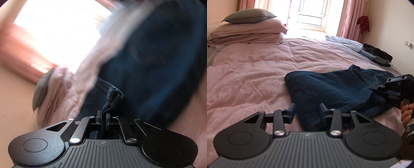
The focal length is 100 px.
Compute the depth of the grey pillow near x=248, y=16 in camera coordinates. (in millimeters) Leave out the unit. -> 537
Work out whether the pink bedspread near x=252, y=72 or the red garment near x=364, y=23 is the more distant one. -> red garment
Please determine how far apart the pink bedspread near x=252, y=72 and the point at x=327, y=16 are. (in millimeters) Leave out the unit. -> 2896
